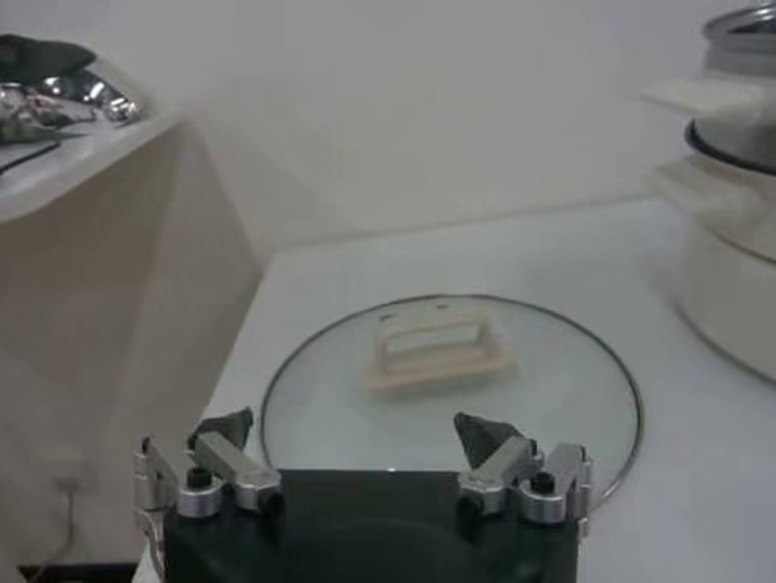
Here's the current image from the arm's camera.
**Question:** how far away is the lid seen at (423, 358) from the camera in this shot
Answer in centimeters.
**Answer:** The camera is 38.6 centimeters from the lid seen at (423, 358).

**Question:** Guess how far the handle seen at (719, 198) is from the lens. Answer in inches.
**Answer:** The camera is 12.6 inches from the handle seen at (719, 198).

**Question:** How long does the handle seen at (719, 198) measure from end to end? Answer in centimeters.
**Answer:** 7.5 centimeters, roughly.

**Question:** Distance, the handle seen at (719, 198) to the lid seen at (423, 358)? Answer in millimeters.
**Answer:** Straight line: 214 millimeters.

